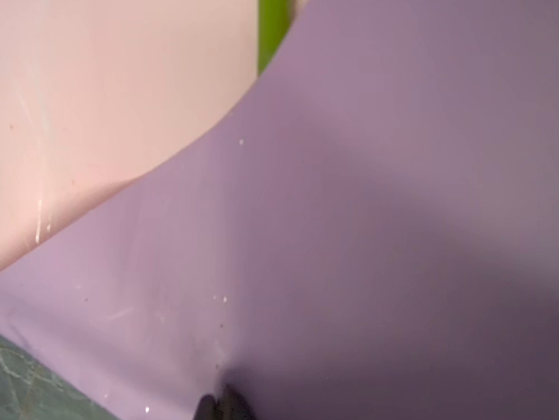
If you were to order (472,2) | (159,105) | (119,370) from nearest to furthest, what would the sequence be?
(472,2) < (159,105) < (119,370)

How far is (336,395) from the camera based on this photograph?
0.084 meters

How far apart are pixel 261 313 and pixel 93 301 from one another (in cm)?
5.2

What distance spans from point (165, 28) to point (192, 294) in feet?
0.184

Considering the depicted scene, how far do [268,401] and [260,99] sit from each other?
64mm

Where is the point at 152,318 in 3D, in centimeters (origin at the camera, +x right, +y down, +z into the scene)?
(-3.3, 2.6, 9.4)

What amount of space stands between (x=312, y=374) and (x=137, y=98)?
0.069 m

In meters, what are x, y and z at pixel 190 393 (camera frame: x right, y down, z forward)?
(-0.024, 0.045, 0.097)

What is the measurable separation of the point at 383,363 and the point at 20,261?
0.111 meters

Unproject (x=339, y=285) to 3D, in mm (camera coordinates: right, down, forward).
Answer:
(11, 14, 77)

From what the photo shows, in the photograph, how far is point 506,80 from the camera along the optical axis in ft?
0.196

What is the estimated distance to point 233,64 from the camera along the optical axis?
0.236 feet

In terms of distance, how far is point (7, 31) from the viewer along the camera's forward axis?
0.091 metres

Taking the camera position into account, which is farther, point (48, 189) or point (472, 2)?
point (48, 189)

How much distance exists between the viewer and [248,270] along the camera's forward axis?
3.24 inches

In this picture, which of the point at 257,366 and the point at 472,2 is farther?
the point at 257,366

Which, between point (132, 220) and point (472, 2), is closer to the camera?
point (472, 2)

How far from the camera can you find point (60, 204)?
9.9cm

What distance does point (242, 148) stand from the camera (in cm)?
7.5

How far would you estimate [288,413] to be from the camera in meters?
0.089

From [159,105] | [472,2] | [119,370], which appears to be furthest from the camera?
[119,370]

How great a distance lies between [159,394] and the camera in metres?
0.101
